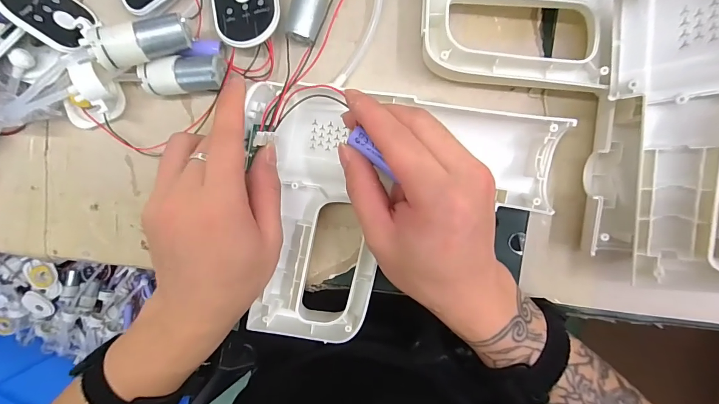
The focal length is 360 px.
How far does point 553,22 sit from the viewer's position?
0.256m

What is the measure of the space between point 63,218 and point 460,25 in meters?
0.352

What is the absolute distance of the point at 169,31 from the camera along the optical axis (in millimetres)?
242

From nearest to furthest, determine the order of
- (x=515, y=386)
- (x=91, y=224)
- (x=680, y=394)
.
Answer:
(x=515, y=386)
(x=91, y=224)
(x=680, y=394)

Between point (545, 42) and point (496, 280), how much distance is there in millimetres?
173

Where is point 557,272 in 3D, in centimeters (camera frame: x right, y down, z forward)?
(14.7, 5.3, 26.9)

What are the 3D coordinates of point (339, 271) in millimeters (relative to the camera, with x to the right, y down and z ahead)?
(-16, 54, 285)

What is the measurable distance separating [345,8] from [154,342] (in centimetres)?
25.9

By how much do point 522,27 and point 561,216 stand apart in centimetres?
13.9

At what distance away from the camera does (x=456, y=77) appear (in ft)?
0.864

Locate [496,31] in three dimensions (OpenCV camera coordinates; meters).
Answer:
(0.098, -0.123, 0.260)

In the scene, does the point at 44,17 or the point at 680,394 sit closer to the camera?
the point at 44,17

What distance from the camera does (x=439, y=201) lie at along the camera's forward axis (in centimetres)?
17.4

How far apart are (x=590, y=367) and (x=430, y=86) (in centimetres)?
21.8

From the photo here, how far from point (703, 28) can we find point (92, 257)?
453mm

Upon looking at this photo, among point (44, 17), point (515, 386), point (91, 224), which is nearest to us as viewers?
point (515, 386)

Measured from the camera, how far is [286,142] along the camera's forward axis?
0.897ft

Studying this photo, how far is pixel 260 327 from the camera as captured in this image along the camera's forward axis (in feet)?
0.895

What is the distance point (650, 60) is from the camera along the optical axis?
8.47 inches

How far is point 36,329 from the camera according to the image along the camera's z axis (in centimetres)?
74.2

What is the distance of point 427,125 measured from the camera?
197mm

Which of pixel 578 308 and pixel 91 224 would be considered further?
pixel 91 224

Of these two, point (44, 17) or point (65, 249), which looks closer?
point (44, 17)
